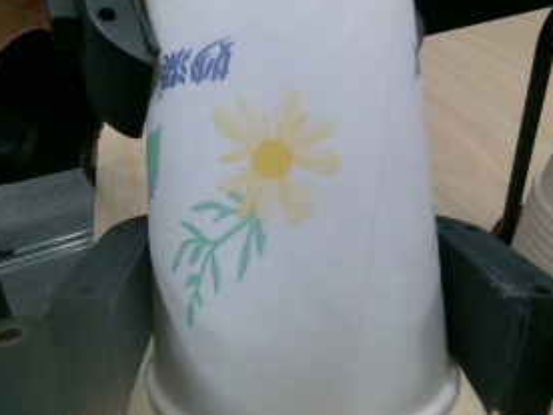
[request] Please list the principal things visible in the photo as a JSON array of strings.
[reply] ["white cup with a printed floral design", "dark gripper jaws", "light wooden surface", "partly visible white ridged object at the right edge"]
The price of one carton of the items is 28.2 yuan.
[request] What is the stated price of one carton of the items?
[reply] The stated price of one carton is 28.2 yuan.
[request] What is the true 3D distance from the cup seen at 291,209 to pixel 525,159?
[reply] 17.5 cm
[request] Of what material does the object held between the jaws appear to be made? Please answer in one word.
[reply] Paper
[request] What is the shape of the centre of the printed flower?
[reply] The centre of the printed flower is round.
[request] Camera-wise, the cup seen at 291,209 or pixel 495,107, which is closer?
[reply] the cup seen at 291,209
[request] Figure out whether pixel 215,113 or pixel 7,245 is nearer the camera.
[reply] pixel 215,113
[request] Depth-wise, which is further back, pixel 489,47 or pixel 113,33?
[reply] pixel 489,47
